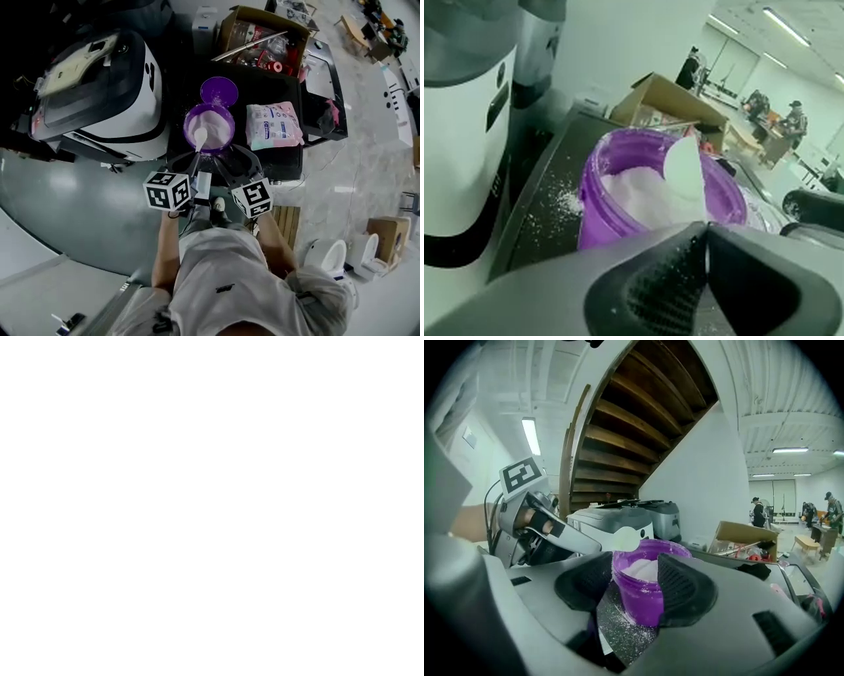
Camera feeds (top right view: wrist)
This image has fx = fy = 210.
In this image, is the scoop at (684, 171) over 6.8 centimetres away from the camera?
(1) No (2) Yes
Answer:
2
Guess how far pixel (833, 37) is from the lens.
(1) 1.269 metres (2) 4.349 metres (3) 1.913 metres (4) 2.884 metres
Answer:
3
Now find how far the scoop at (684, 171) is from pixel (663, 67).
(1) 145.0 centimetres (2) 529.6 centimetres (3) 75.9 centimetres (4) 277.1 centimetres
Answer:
1
